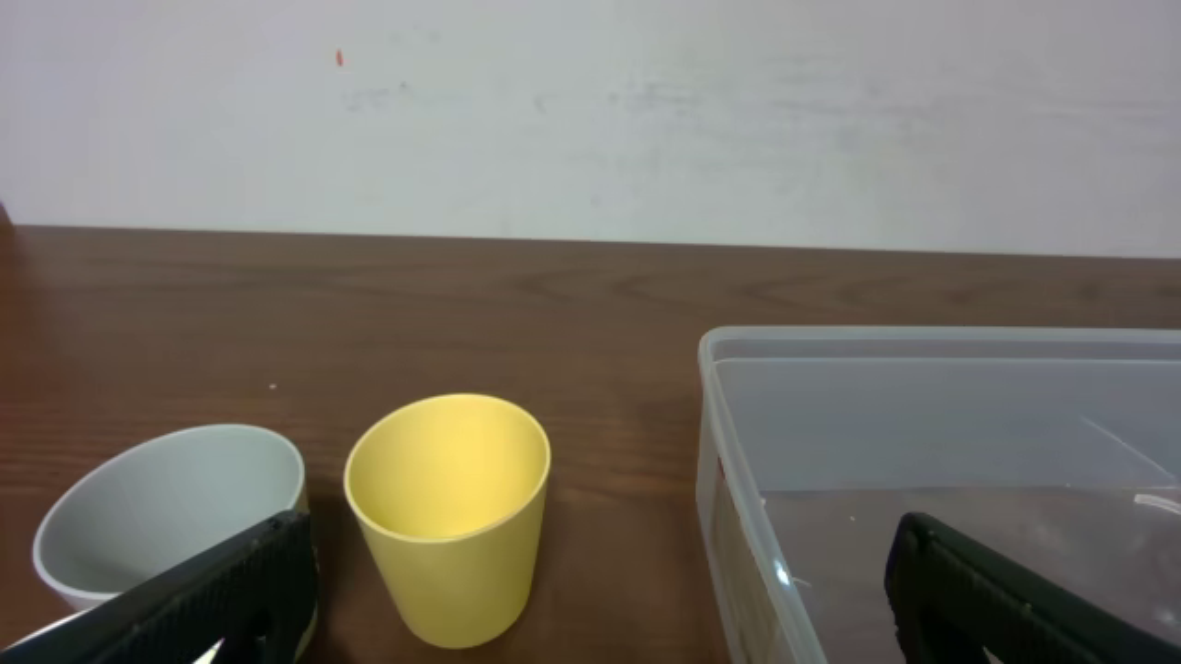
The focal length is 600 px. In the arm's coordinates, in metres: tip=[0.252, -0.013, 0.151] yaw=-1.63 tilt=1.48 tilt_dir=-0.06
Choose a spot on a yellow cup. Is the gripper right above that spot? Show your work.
Yellow cup: pixel (449, 462)
Spot straight below the gripper: below the picture
Error right in the picture ≈ -0.057 m
Error up in the picture ≈ 0.127 m
Picture right, in the arm's axes = (cos(yaw), sin(yaw)) = (cos(-1.63), sin(-1.63)) = (-0.059, -0.998)
Picture up, in the arm's axes = (-sin(yaw), cos(yaw)) = (0.998, -0.059)
Move = error right * picture right + error up * picture up = -0.057 * (-0.059, -0.998) + 0.127 * (0.998, -0.059) = (0.130, 0.049) m
Goal = tip + move = (0.252, -0.013) + (0.130, 0.049) = (0.382, 0.036) m
Length of the move = sqrt(0.130^2 + 0.049^2) = 0.139 m
Lined up (within 0.02 m)? 0.139 >= 0.02, so no
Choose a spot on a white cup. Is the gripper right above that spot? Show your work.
White cup: pixel (198, 482)
Spot straight below the gripper: below the picture
Error right in the picture ≈ -0.153 m
Error up in the picture ≈ 0.107 m
Picture right, in the arm's axes = (cos(yaw), sin(yaw)) = (cos(-1.63), sin(-1.63)) = (-0.059, -0.998)
Picture up, in the arm's axes = (-sin(yaw), cos(yaw)) = (0.998, -0.059)
Move = error right * picture right + error up * picture up = -0.153 * (-0.059, -0.998) + 0.107 * (0.998, -0.059) = (0.116, 0.146) m
Goal = tip + move = (0.252, -0.013) + (0.116, 0.146) = (0.368, 0.133) m
Length of the move = sqrt(0.116^2 + 0.146^2) = 0.186 m
Lined up (within 0.02 m)? 0.186 >= 0.02, so no
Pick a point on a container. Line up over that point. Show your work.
Container: pixel (993, 426)
Spot straight below the gripper: below the picture
Error right in the picture ≈ 0.219 m
Error up in the picture ≈ 0.182 m
Picture right, in the arm's axes = (cos(yaw), sin(yaw)) = (cos(-1.63), sin(-1.63)) = (-0.059, -0.998)
Picture up, in the arm's axes = (-sin(yaw), cos(yaw)) = (0.998, -0.059)
Move = error right * picture right + error up * picture up = 0.219 * (-0.059, -0.998) + 0.182 * (0.998, -0.059) = (0.169, -0.229) m
Goal = tip + move = (0.252, -0.013) + (0.169, -0.229) = (0.421, -0.242) m
Length of the move = sqrt(0.169^2 + (-0.229)^2) = 0.285 m
Lined up to begin with (within 0.02 m)? 0.285 >= 0.02, so no
